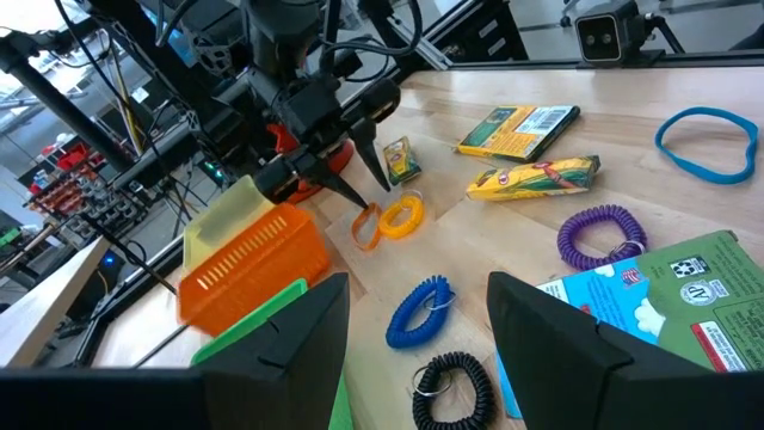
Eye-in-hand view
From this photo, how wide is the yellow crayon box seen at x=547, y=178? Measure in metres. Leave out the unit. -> 0.024
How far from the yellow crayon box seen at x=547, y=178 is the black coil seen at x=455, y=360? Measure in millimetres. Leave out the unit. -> 145
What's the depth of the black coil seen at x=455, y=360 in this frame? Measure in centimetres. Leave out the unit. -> 22.9
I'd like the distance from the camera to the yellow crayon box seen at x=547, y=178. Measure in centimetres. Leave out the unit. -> 27.9
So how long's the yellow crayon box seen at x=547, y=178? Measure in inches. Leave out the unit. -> 3.8
